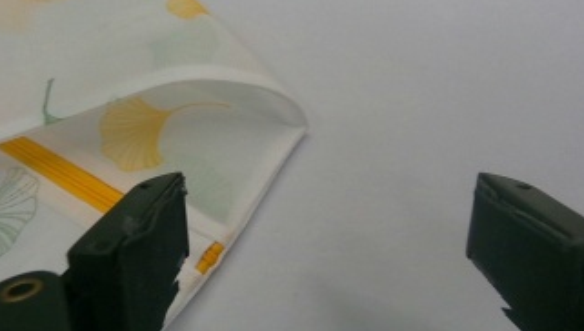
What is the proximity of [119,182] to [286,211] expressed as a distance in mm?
74

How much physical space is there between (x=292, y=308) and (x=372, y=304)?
1.14 inches

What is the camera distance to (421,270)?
0.489ft

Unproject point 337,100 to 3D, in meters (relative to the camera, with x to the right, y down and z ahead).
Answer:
(0.023, -0.032, 0.200)

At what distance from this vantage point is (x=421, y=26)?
236 mm

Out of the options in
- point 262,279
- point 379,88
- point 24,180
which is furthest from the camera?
point 379,88

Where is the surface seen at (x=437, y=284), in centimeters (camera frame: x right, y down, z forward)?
(5.4, 4.4, 14.6)

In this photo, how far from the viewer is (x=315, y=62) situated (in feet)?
0.713

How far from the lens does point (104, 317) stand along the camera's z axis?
6.7 cm

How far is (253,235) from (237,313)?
0.101 ft

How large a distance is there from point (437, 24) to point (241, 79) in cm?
13.3

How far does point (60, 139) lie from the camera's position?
0.187 meters

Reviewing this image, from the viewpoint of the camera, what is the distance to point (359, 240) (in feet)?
0.513

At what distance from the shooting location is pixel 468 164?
17.6 cm

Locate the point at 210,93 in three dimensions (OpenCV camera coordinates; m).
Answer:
(-0.042, -0.037, 0.207)

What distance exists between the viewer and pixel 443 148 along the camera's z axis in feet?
0.596

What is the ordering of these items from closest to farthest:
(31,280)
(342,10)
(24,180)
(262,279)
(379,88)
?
(31,280) < (262,279) < (24,180) < (379,88) < (342,10)

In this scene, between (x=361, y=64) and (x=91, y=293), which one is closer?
(x=91, y=293)

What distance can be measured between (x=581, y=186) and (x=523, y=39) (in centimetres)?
10.0

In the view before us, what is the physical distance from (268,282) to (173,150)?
76 millimetres

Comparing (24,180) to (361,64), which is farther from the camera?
(361,64)

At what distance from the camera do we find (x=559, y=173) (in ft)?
0.570

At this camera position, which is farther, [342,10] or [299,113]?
[342,10]
